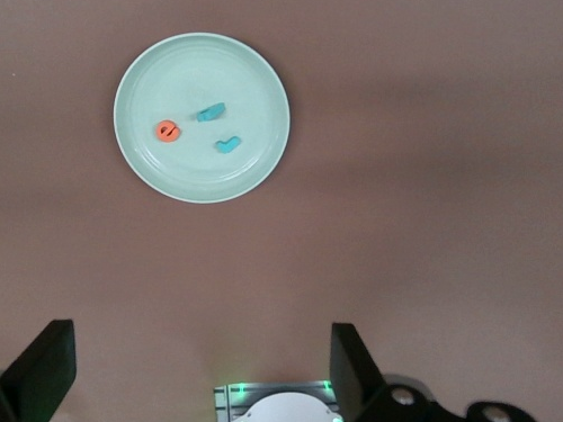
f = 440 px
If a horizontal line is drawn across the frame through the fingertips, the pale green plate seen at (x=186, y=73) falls above it.
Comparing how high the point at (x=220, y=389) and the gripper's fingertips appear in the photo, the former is lower.
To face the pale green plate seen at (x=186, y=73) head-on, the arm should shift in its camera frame up.
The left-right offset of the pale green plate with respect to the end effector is 1.6 inches left.
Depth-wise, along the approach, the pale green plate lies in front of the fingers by 13.5 inches.
